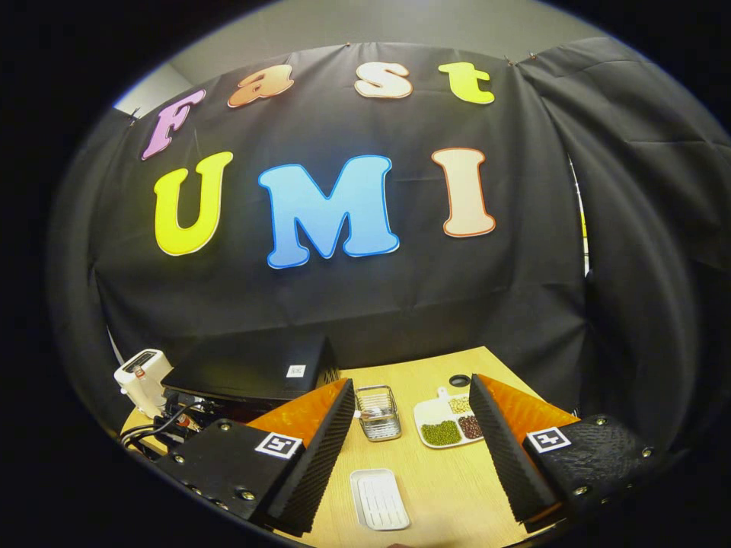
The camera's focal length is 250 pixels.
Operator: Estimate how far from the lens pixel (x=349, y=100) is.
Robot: About 20.9 inches.
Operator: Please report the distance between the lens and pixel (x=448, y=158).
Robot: Its depth is about 22.2 inches.
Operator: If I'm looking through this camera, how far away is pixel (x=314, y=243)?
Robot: The camera is 23.3 inches from pixel (x=314, y=243).
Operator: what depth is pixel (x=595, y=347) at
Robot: It's 19.7 inches away.
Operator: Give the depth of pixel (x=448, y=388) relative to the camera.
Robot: Maybe 19.1 inches.
